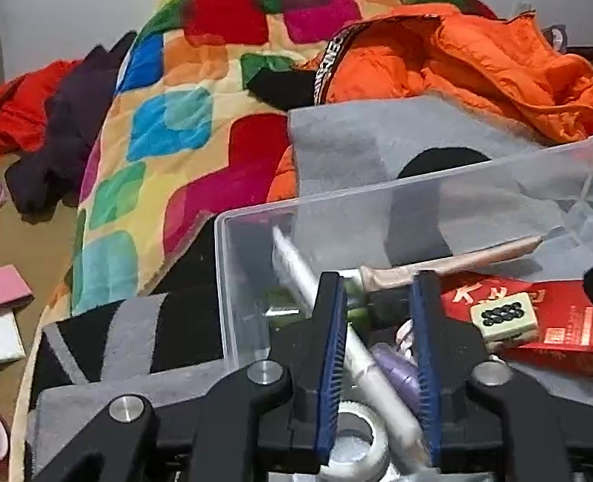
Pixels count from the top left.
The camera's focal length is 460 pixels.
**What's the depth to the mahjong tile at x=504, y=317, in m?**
0.224

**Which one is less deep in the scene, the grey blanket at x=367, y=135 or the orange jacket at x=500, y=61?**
grey blanket

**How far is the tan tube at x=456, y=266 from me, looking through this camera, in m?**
0.270

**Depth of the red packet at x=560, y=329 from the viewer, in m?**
0.217

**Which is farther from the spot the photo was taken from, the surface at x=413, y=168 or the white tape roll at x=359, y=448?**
surface at x=413, y=168

